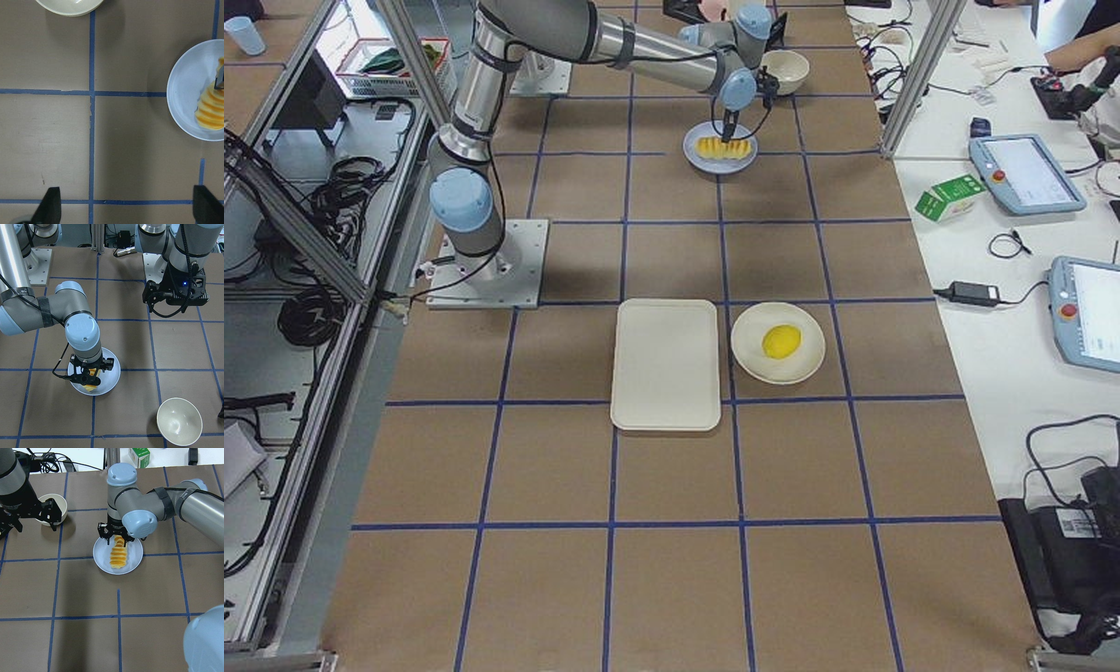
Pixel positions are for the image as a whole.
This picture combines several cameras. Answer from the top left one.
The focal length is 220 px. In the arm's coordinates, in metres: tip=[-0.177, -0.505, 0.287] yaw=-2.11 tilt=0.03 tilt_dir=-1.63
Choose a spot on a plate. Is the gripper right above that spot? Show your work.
Plate: pixel (182, 93)
Spot straight below the gripper: (111, 126)
Error right in the image ≈ 0.147 m
Error up in the image ≈ 0.067 m
Image right, in the arm's axes = (cos(yaw), sin(yaw)) = (cos(-2.11), sin(-2.11)) = (-0.513, -0.858)
Image up, in the arm's axes = (-sin(yaw), cos(yaw)) = (0.858, -0.513)
Move = error right × image right + error up × image up = 0.147 × (-0.513, -0.858) + 0.067 × (0.858, -0.513) = (-0.018, -0.160) m
Target = tip + move = (-0.177, -0.505) + (-0.018, -0.160) = (-0.195, -0.665) m
Length of the move = √((-0.018)² + (-0.160)²) = 0.161 m
Lined up (within 0.02 m)? 0.161 ≥ 0.02, so no
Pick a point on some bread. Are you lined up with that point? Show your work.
Bread: pixel (216, 110)
Spot straight below the gripper: (111, 126)
Error right in the image ≈ 0.201 m
Error up in the image ≈ 0.035 m
Image right, in the arm's axes = (cos(yaw), sin(yaw)) = (cos(-2.11), sin(-2.11)) = (-0.513, -0.858)
Image up, in the arm's axes = (-sin(yaw), cos(yaw)) = (0.858, -0.513)
Move = error right × image right + error up × image up = 0.201 × (-0.513, -0.858) + 0.035 × (0.858, -0.513) = (-0.073, -0.190) m
Target = tip + move = (-0.177, -0.505) + (-0.073, -0.190) = (-0.250, -0.695) m
Length of the move = √((-0.073)² + (-0.190)²) = 0.204 m
Lined up (within 0.02 m)? 0.204 ≥ 0.02, so no
